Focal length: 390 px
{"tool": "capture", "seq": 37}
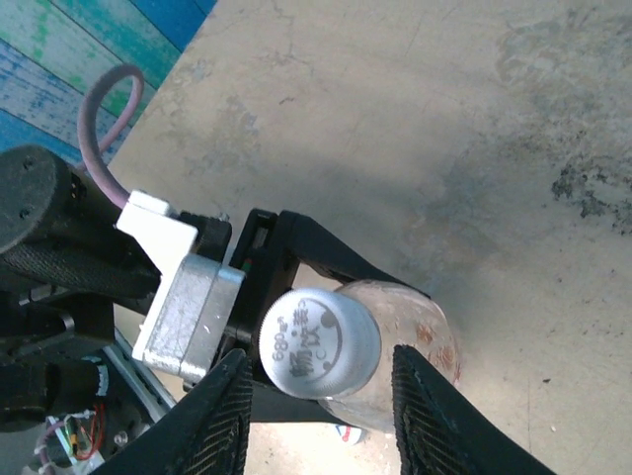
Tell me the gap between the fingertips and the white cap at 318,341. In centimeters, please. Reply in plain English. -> I estimate 1.0 cm.
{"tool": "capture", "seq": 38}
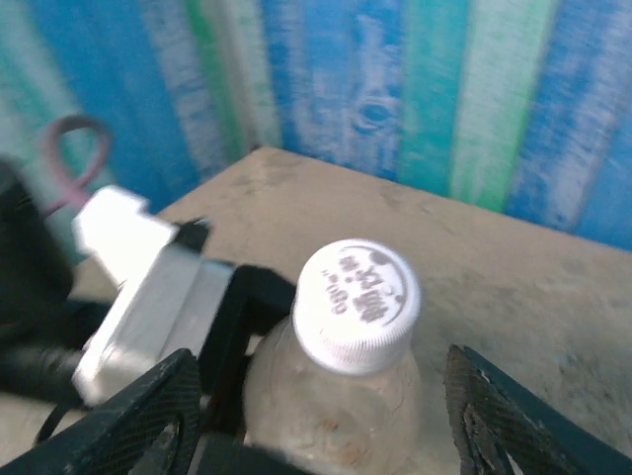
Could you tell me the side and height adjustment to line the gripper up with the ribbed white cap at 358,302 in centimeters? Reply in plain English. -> Move the gripper 0.8 cm right and 1.9 cm up.
